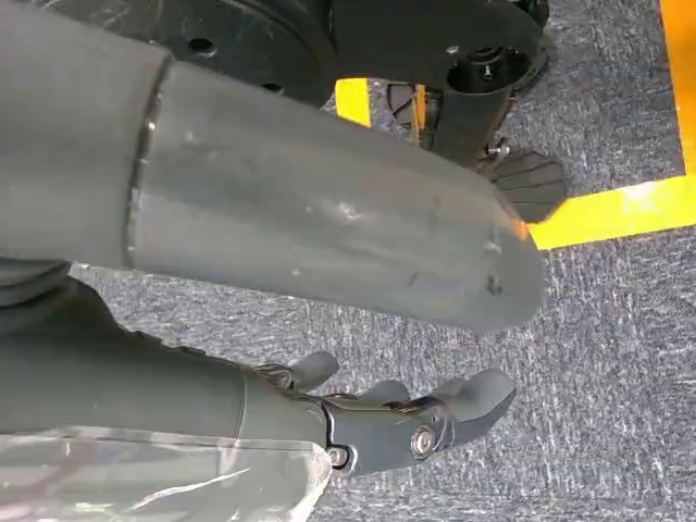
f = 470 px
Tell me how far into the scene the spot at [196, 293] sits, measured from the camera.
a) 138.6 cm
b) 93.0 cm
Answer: b) 93.0 cm
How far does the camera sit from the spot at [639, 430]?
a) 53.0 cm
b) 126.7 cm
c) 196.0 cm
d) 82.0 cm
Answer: a) 53.0 cm
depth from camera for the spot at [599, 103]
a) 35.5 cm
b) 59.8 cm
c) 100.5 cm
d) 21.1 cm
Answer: b) 59.8 cm
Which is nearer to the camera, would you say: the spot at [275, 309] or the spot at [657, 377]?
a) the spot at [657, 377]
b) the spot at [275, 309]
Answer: a) the spot at [657, 377]
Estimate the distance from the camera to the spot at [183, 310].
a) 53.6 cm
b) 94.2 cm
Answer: b) 94.2 cm
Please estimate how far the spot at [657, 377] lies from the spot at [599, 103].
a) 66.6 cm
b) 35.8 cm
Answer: b) 35.8 cm
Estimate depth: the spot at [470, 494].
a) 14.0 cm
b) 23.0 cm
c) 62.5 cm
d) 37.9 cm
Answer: c) 62.5 cm
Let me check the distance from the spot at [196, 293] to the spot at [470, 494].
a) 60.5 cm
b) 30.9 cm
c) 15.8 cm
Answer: a) 60.5 cm
